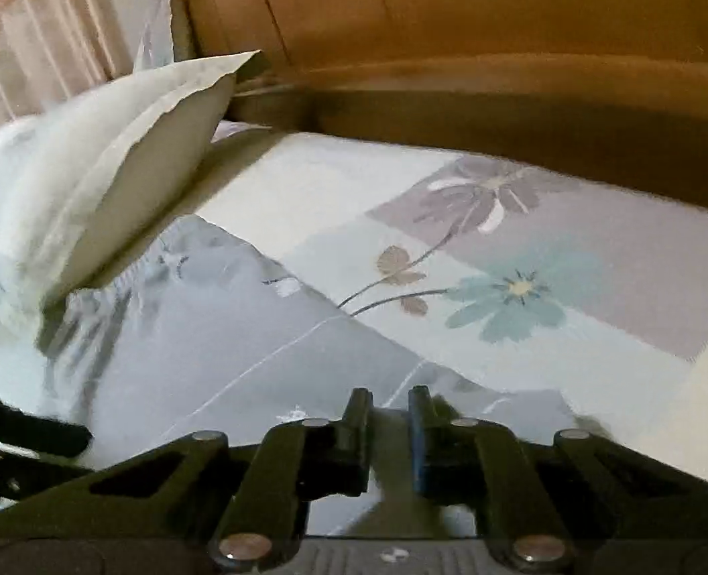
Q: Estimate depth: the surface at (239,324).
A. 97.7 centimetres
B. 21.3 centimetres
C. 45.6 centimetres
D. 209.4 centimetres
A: B
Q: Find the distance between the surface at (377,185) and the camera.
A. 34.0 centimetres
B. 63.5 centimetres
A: A
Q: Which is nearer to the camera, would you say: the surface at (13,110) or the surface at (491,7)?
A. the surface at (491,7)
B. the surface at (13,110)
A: A
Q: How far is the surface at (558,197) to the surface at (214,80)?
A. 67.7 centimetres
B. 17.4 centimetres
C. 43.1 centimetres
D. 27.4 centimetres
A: C
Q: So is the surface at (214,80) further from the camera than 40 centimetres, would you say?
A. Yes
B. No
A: A
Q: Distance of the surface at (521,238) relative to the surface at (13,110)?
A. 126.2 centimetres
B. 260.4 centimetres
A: B
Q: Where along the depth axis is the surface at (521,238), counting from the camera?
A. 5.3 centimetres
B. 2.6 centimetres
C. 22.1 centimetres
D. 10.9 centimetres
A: C
